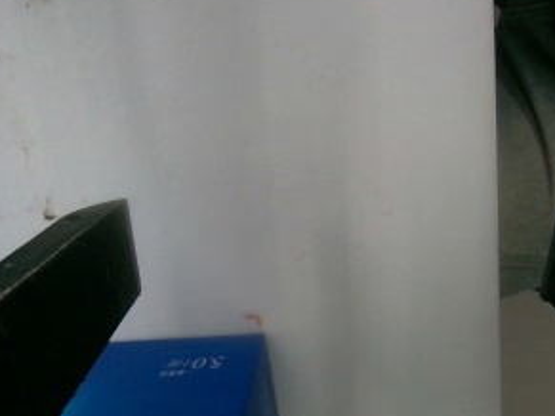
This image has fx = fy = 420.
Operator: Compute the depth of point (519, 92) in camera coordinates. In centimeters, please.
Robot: 31.5 cm
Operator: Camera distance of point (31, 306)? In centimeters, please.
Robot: 6.4 cm
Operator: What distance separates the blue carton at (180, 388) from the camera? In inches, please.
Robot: 8.4 in
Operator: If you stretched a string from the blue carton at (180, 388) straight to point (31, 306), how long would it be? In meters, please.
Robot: 0.167 m
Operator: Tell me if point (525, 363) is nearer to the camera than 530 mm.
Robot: Nope
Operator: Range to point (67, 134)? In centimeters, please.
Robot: 23.7 cm
